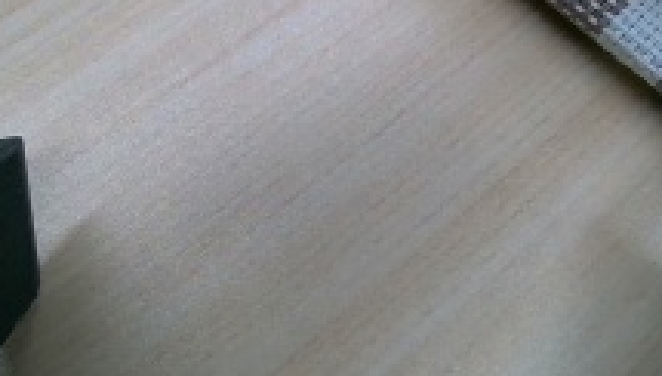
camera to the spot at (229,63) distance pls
The spot at (229,63) has a depth from the camera of 4.4 in.

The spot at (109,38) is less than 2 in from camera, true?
Nope.

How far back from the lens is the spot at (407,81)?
Seen from the camera, the spot at (407,81) lies at a depth of 4.4 in.

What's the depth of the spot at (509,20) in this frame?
From where the picture was taken, the spot at (509,20) is about 4.6 in away.

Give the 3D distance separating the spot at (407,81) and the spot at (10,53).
The straight-line distance between the spot at (407,81) and the spot at (10,53) is 2.7 in.

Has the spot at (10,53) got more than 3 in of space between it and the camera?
Yep.

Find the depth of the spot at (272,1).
The range from the camera to the spot at (272,1) is 4.6 in.

